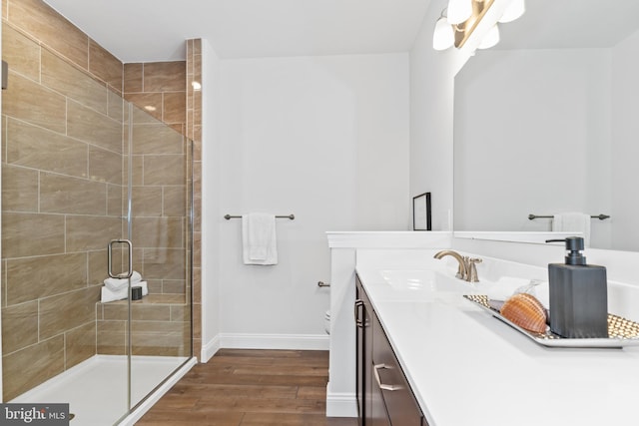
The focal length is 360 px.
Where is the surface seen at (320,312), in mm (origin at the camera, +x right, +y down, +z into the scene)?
(12, 820, 2936)

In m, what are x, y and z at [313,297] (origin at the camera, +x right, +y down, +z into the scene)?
(-0.05, 0.70, 2.95)

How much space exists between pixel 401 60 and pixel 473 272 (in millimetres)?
2099

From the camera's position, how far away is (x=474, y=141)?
156 centimetres

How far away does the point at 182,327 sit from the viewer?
2555mm

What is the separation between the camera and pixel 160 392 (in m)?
2.12

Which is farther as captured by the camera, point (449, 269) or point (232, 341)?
point (232, 341)

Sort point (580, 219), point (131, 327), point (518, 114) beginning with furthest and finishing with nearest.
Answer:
point (131, 327) > point (518, 114) > point (580, 219)

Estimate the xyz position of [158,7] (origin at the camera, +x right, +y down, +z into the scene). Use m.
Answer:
(-1.04, -1.33, 2.31)

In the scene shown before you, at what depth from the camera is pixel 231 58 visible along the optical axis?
9.79 feet

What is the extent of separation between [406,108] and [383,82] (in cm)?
29

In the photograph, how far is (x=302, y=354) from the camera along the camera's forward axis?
2789mm

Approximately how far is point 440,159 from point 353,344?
3.86 feet

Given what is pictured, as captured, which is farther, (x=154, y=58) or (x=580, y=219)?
(x=154, y=58)

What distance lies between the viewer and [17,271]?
148cm

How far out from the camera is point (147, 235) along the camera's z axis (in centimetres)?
230

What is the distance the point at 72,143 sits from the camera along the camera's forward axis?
175cm

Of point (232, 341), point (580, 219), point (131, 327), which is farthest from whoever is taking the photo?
point (232, 341)

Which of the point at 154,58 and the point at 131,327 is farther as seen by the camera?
the point at 154,58

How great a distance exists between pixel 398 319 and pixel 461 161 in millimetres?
1153

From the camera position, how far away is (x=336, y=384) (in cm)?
187

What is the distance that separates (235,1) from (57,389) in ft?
7.68

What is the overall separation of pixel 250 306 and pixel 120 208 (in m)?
1.33
